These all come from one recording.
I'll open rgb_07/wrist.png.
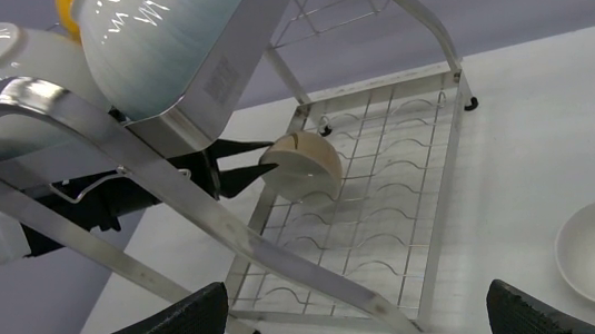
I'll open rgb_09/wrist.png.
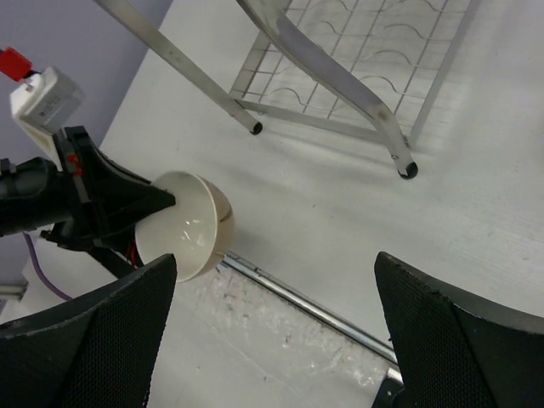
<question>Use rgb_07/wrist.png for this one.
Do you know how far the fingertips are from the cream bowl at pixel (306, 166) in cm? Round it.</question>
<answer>The Euclidean distance from the gripper fingertips to the cream bowl at pixel (306, 166) is 43 cm.</answer>
